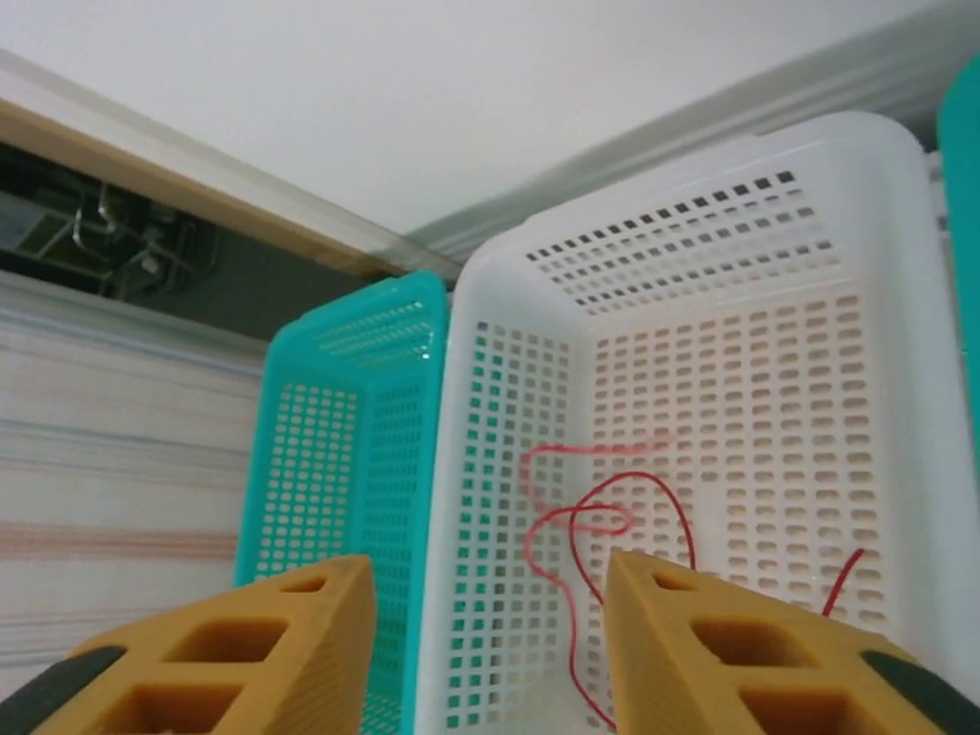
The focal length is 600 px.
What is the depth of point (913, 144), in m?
0.233
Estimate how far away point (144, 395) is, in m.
0.716
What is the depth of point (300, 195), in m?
0.547
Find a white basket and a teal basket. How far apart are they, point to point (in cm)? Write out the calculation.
White basket: pixel (743, 302), depth ≈ 36.8 cm
Teal basket: pixel (348, 406), depth ≈ 62.6 cm
Difference across the image ≈ 31.2 cm
Depth difference = 62.6 − 36.8 = 25.8 cm
Distance = √(difference across the image² + depth difference²) = √(31.2² + 25.8²) = 40.5 cm
